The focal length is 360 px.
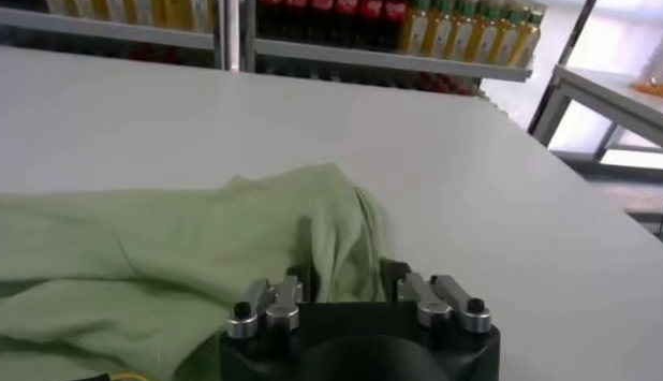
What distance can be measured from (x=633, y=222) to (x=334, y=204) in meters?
0.31

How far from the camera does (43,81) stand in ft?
1.41

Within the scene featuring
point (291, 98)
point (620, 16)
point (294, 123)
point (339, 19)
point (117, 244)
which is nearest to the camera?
point (117, 244)

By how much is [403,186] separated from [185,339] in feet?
0.75

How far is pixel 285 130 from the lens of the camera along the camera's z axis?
1.348ft

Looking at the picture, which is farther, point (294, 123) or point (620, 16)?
point (620, 16)

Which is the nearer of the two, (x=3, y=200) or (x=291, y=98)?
(x=3, y=200)

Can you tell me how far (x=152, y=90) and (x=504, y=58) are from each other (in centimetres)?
106.4

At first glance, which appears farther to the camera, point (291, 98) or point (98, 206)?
point (291, 98)

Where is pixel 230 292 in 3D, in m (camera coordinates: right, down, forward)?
(-0.068, 0.068, 0.239)

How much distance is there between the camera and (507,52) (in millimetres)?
1107

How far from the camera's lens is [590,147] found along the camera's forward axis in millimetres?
2162

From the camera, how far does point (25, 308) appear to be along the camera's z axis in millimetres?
190

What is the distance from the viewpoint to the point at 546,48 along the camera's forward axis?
63.73 inches

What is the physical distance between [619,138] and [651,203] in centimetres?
42.0

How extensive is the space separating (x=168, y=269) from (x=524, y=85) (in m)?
1.90

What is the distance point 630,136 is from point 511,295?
2583mm

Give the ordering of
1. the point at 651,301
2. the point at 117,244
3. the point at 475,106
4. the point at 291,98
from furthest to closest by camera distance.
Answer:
the point at 475,106 → the point at 291,98 → the point at 651,301 → the point at 117,244

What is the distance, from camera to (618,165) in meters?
2.21

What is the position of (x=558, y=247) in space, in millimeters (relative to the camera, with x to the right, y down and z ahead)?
(196, 49, 301)

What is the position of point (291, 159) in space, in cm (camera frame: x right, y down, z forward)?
(-4.0, -3.1, 35.9)

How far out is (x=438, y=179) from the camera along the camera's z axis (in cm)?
36.6

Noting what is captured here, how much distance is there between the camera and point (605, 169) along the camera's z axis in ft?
7.25
